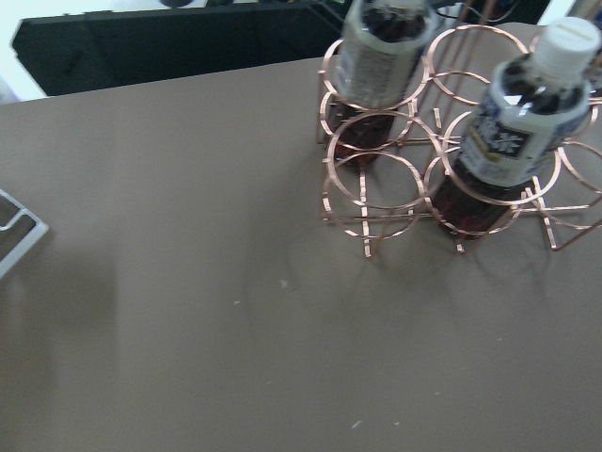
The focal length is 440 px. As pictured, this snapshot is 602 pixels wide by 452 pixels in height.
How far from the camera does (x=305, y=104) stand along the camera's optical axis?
0.487 meters

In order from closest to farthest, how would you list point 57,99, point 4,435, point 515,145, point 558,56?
point 558,56
point 515,145
point 4,435
point 57,99

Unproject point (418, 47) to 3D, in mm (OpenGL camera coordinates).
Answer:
(84, 130, -315)

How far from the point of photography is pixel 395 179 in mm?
451

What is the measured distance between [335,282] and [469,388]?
0.145m

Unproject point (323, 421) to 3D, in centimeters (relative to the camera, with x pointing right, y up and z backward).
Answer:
(1.8, -16.0, -36.4)

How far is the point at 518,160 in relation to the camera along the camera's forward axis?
11.75 inches

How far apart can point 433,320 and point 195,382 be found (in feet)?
0.711

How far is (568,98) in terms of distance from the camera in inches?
10.38

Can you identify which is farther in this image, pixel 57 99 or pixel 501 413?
pixel 57 99

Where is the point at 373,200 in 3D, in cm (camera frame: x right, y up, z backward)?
(7.3, 2.9, -44.2)

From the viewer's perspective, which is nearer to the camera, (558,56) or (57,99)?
(558,56)

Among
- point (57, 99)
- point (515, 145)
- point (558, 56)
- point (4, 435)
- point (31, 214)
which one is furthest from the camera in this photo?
point (57, 99)

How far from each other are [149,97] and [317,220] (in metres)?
0.242

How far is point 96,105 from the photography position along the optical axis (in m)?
0.489

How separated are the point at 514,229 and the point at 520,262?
34mm

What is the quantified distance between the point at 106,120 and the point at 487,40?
451mm

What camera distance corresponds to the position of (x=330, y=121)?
0.410 metres

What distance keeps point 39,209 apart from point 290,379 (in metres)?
0.301

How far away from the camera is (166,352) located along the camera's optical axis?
0.386m

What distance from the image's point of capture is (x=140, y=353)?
38.6 cm

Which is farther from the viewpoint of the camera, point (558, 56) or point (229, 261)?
point (229, 261)

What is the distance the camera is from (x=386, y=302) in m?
0.401
